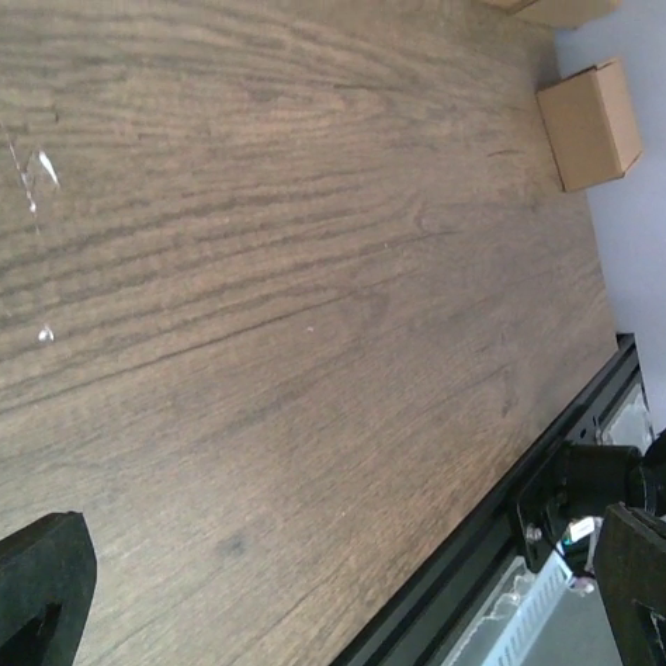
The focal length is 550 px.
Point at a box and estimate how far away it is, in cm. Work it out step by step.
Position in the image: (586, 108)
Edges: (577, 73), (608, 179)
Apparent span = sqrt((608 - 577)^2 + (179 - 73)^2) = 110 px
True span: about 11.0 cm
Distance from the camera = focal length * true span / apparent span = 550 * 11.0 / 110 = 55.0 cm
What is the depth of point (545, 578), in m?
0.459
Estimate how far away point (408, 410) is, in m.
0.354
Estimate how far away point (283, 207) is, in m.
0.293
